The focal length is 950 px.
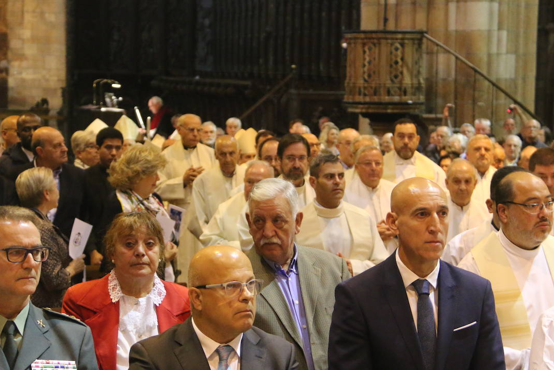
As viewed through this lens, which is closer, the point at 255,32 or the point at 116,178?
the point at 116,178

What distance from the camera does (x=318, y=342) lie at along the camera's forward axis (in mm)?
4181

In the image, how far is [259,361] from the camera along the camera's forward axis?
11.3ft

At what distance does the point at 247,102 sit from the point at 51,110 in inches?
173

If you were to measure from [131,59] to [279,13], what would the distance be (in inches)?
245

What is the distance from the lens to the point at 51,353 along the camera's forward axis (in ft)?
10.9

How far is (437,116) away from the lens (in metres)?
14.1

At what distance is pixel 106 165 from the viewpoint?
7.36 m

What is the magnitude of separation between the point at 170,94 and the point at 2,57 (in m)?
5.95

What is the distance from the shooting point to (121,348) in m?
4.11

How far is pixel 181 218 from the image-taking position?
24.2 feet

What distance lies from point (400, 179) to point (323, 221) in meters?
3.65

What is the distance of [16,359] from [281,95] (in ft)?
49.7

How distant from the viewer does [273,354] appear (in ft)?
11.5

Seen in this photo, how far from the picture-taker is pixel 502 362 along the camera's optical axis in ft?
11.8

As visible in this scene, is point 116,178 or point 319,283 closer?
point 319,283

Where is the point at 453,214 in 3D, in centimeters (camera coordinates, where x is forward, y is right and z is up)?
(749, 139, -23)

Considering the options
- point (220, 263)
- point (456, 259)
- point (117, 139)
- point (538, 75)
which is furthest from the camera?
point (538, 75)

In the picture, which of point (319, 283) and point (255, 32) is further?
point (255, 32)

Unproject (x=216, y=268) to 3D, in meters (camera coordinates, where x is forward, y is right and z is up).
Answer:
(3.40, -0.22, -0.30)

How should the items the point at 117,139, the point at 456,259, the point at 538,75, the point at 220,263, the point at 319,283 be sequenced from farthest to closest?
1. the point at 538,75
2. the point at 117,139
3. the point at 456,259
4. the point at 319,283
5. the point at 220,263

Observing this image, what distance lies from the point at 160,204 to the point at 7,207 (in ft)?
10.4

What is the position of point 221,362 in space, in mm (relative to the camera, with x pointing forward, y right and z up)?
(3437, -201, -643)
